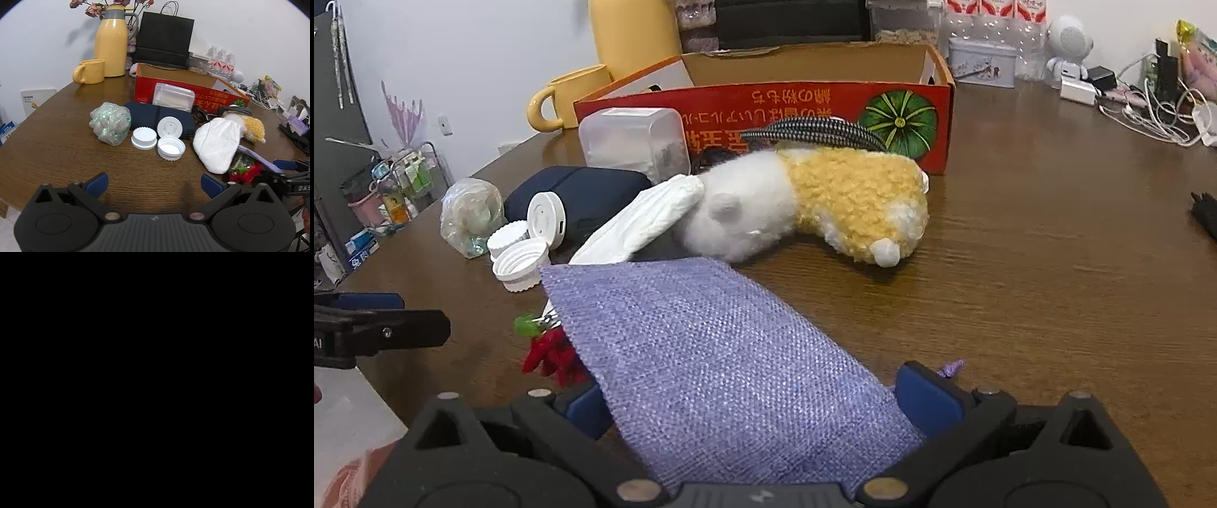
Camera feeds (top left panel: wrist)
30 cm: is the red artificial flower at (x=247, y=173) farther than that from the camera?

nope

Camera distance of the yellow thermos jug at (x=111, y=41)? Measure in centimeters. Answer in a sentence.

The z-distance from the camera to the yellow thermos jug at (x=111, y=41) is 42.5 cm.

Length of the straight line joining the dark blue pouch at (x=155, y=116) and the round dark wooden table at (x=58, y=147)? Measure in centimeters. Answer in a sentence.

The segment joining the dark blue pouch at (x=155, y=116) and the round dark wooden table at (x=58, y=147) has a length of 17.2 cm.

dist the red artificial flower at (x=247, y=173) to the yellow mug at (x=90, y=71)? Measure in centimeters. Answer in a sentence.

The estimated distance from the yellow mug at (x=90, y=71) to the red artificial flower at (x=247, y=173) is 49.6 cm.

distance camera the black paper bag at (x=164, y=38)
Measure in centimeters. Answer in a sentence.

From the lens, the black paper bag at (x=164, y=38) is about 55.6 cm away.

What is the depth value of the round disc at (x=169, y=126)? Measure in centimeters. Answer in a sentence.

In camera coordinates, the round disc at (x=169, y=126) has a depth of 22.9 cm.

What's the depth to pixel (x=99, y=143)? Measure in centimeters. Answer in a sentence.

The estimated depth of pixel (x=99, y=143) from the camera is 21.4 cm.

